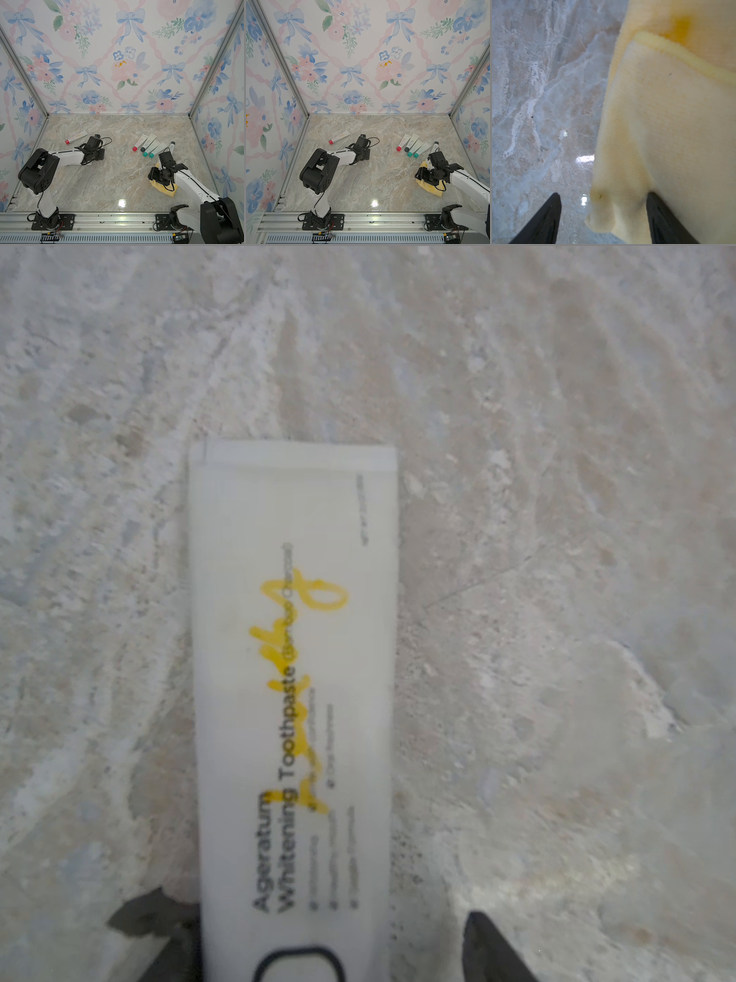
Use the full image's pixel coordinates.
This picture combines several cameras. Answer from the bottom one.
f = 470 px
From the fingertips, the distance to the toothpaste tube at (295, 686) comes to 0.047 m.
